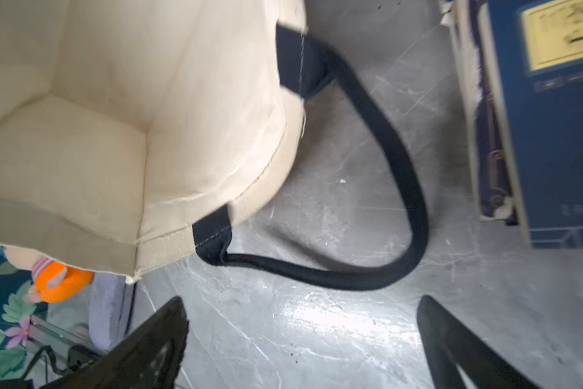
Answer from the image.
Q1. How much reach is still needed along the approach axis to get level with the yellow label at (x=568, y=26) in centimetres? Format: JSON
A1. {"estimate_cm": 7.9}

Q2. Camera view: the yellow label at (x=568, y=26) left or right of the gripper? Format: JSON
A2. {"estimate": "right"}

